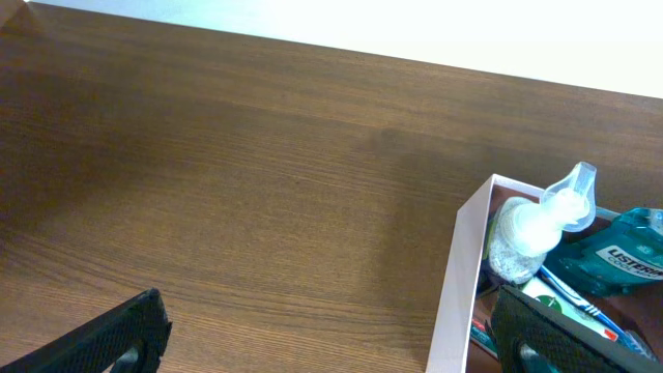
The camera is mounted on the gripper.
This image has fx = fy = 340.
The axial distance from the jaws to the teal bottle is 0.185m.
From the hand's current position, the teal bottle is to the right.
